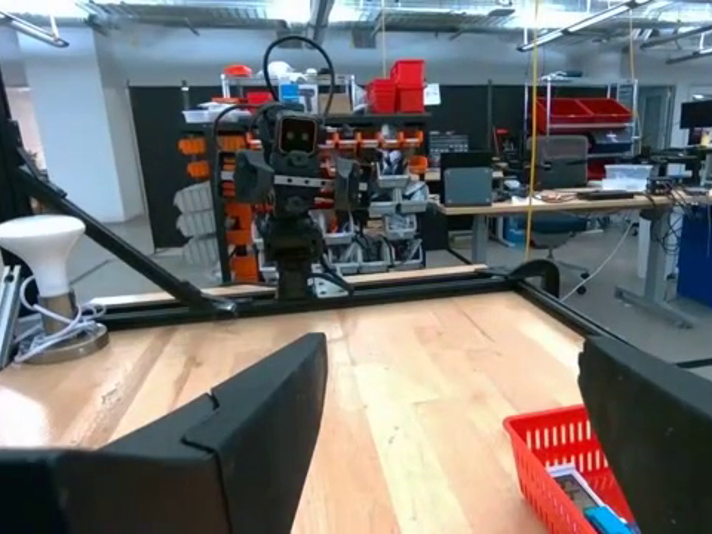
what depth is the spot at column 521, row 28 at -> 4.980 m
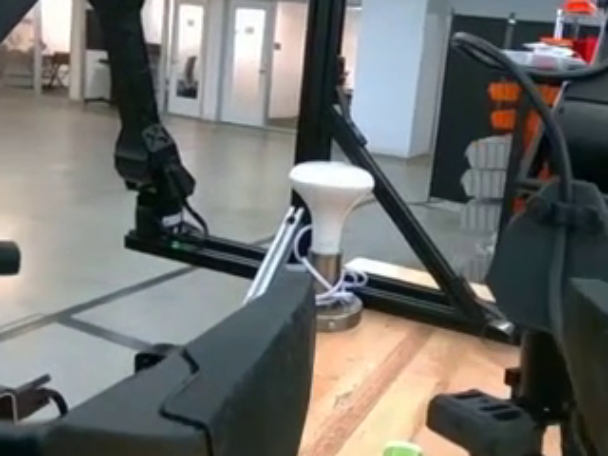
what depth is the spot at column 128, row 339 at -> 2.507 m
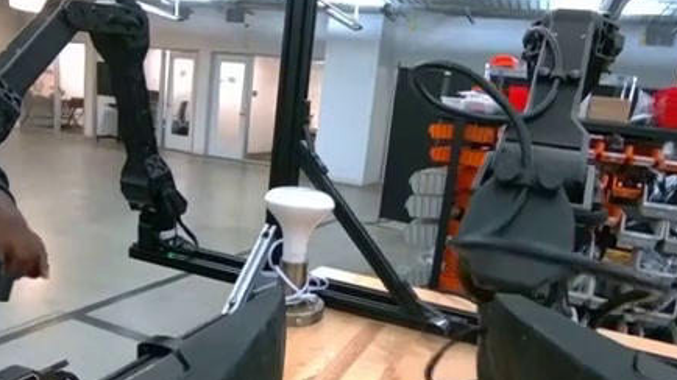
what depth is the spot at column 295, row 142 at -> 0.728 m
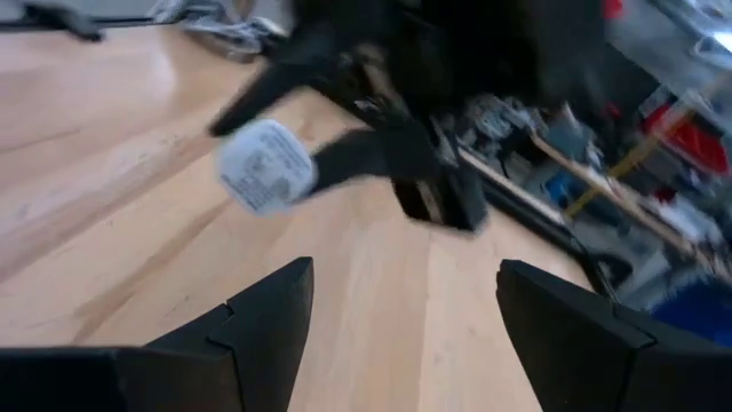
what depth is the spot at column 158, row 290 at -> 0.210 m
